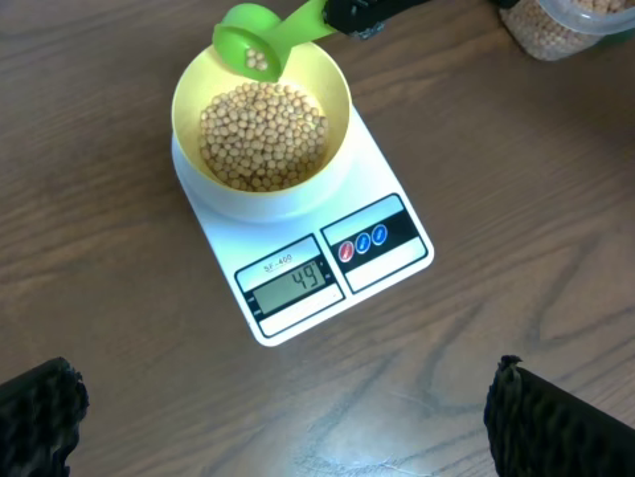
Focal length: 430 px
Seen from the camera, which is farther off, pixel (287,143) or pixel (512,78)? -> pixel (512,78)
camera to pixel (388,317) distance pls
A rough figure will do. -> 34 centimeters
the depth at pixel (631,298)? A rough figure will do. -> 35 centimeters
What depth does the camera see pixel (94,174) at? A rough figure will do. -> 35 centimeters
Estimate the distance from the camera to pixel (631,294). A rough figure will do. -> 35 centimeters
Give the depth of pixel (385,159) relative to the camera. A rough figure will do. -> 34 centimeters
I want to know how far pixel (287,143) is from pixel (388,317). A rough figure will do. -> 15 centimeters
